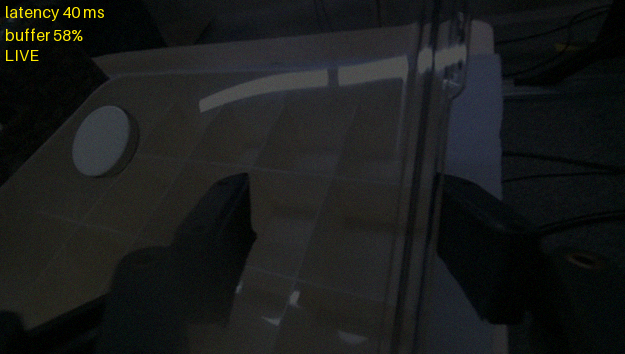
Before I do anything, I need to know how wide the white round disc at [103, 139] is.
5.1 cm.

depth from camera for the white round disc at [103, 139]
26.1 cm.

